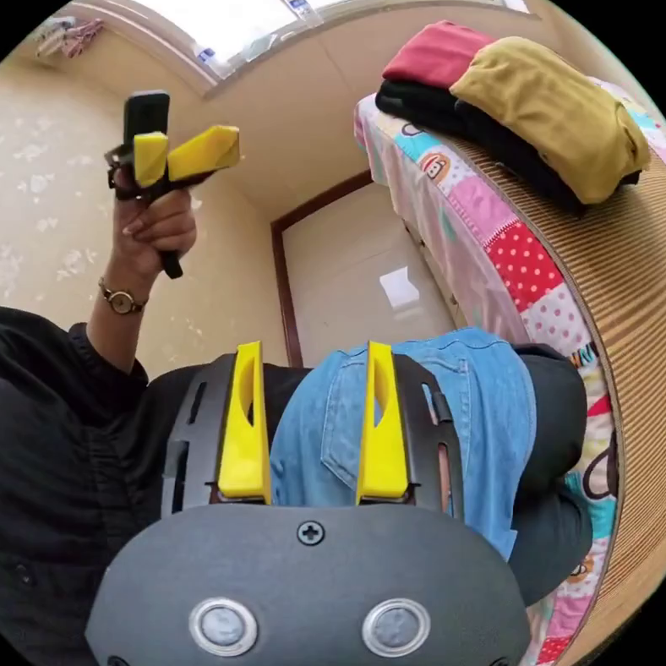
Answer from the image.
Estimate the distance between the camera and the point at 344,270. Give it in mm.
The point at 344,270 sits 1238 millimeters from the camera.
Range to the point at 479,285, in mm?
The point at 479,285 has a depth from the camera of 374 millimeters.
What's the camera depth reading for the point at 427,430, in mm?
Seen from the camera, the point at 427,430 lies at a depth of 73 millimeters.
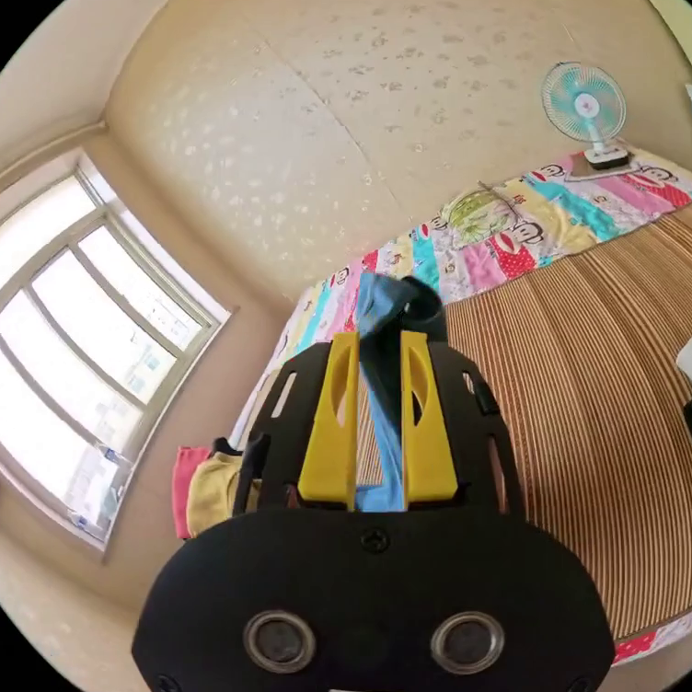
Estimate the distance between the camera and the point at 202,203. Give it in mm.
The point at 202,203 sits 1574 millimeters from the camera.
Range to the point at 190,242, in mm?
The point at 190,242 has a depth from the camera of 1772 millimeters.
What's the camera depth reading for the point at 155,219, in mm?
Seen from the camera, the point at 155,219 lies at a depth of 1584 millimeters.
